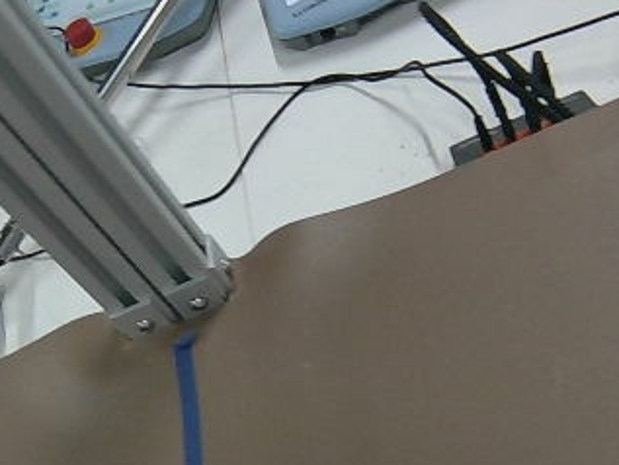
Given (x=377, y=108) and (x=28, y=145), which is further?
(x=377, y=108)

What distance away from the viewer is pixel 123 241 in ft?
1.471

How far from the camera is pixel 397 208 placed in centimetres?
48.3

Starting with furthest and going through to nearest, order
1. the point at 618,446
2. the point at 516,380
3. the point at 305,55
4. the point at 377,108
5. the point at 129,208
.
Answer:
the point at 305,55
the point at 377,108
the point at 129,208
the point at 516,380
the point at 618,446

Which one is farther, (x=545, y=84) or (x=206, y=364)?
(x=545, y=84)

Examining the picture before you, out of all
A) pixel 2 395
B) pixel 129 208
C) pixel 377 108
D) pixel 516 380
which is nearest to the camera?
pixel 516 380

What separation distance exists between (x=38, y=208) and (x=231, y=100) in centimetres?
38.4

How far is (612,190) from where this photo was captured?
0.436 metres

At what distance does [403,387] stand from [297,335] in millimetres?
69

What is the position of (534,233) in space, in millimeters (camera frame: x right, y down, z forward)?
(108, 1, 439)

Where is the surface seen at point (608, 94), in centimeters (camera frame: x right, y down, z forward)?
(19.7, -9.0, 61.5)

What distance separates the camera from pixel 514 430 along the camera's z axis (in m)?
0.380

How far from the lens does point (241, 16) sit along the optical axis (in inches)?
34.02

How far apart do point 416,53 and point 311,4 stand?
4.32 inches

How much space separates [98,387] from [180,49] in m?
0.459

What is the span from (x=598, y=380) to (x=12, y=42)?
276mm

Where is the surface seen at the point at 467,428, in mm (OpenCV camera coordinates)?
(69, 85, 389)

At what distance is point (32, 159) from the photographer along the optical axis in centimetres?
40.3

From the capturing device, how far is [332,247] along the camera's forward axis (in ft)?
1.582

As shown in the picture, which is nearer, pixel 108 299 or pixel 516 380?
pixel 516 380

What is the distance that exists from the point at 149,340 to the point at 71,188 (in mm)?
112

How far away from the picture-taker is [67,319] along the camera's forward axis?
2.308 feet

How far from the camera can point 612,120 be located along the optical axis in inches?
18.23
